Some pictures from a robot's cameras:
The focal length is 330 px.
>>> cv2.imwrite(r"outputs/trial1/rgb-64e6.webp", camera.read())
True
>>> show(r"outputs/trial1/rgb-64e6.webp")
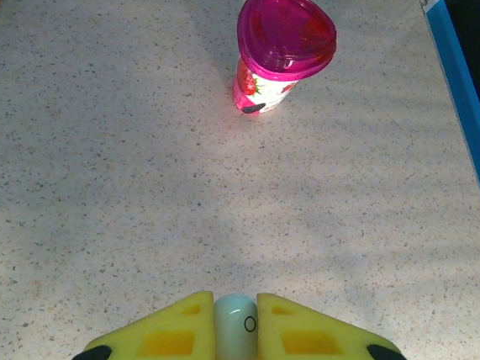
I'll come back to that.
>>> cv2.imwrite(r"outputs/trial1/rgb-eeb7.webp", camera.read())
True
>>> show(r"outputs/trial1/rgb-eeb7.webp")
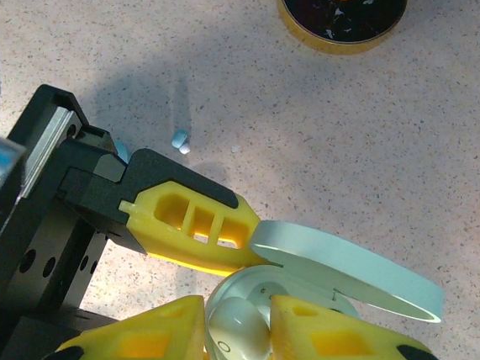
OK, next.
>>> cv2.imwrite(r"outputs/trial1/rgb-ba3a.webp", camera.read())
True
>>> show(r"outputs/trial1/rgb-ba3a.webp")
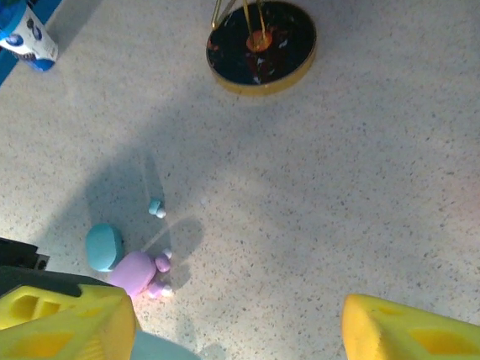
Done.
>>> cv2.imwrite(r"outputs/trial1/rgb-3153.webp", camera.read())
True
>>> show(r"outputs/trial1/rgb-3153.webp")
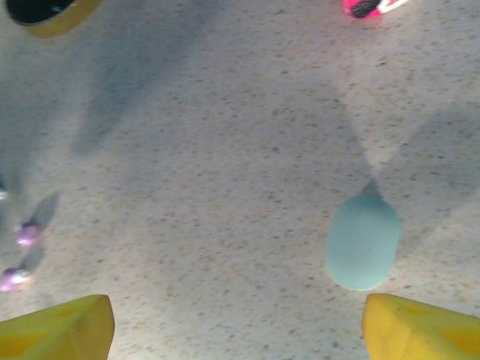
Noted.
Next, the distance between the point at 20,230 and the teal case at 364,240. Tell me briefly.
About 30.9 centimetres, straight-line.

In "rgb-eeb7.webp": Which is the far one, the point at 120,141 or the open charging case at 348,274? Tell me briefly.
Looks like the point at 120,141.

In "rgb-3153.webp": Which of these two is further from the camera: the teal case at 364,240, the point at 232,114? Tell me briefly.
Farther: the point at 232,114

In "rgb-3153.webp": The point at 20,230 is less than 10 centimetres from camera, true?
Nope

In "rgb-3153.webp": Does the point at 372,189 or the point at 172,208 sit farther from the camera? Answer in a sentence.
I'd go with the point at 172,208.

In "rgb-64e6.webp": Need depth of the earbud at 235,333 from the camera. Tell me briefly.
8.4 centimetres, roughly.

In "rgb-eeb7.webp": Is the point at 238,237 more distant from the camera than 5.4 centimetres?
Yep

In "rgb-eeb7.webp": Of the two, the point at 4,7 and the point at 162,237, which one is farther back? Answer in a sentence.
My answer is the point at 4,7.

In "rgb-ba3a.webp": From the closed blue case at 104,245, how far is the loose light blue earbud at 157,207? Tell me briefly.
Just about 7.8 centimetres.

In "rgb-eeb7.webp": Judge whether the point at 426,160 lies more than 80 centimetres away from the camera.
Nope

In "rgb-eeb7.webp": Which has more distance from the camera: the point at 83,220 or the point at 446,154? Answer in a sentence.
The point at 446,154 is farther.

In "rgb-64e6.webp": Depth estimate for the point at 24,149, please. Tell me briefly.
Looks like 30.7 centimetres.

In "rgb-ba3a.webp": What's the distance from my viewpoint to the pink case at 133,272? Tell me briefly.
Maybe 37.2 centimetres.

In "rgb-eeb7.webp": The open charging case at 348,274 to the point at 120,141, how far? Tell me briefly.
Around 34.0 centimetres.

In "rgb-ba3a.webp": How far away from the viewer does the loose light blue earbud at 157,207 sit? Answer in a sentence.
The camera is 41.1 centimetres from the loose light blue earbud at 157,207.

